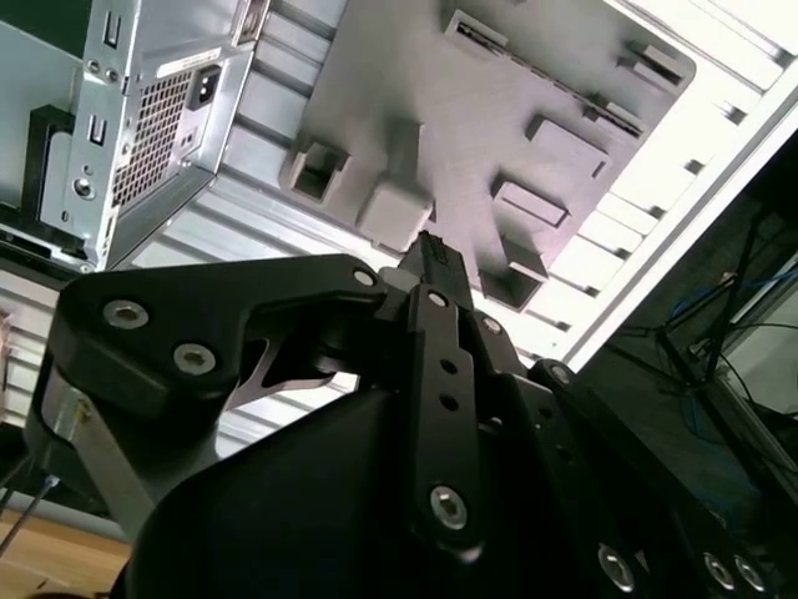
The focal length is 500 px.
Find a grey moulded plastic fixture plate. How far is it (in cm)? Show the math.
Position in the image: (483, 125)
Opposite edges: (332, 48), (612, 182)
Size in pixels = √((612 - 332)² + (182 - 48)²) = 310 px
True size ≈ 21.4 cm
Distance = focal length × true size / size in pixels = 500 × 21.4 / 310 = 34.5 cm
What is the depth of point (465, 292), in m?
0.142
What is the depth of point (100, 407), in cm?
7.4
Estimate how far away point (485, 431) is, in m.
0.097
